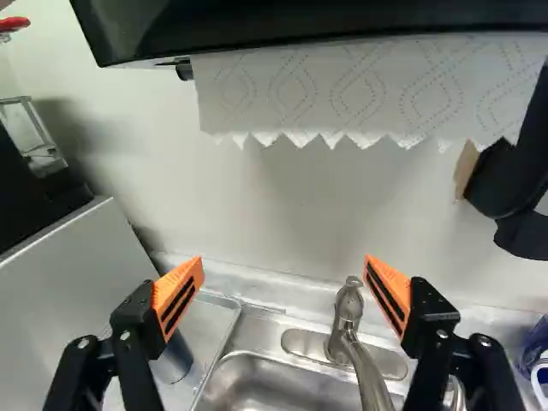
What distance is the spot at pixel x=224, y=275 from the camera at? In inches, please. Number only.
21.3
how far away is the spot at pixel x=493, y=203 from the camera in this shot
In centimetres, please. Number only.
25.8
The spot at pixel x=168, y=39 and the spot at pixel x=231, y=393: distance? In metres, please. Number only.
0.619
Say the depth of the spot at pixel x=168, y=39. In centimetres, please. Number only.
10.6
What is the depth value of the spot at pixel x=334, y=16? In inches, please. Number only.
3.5
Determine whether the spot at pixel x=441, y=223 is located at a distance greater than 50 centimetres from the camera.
No.
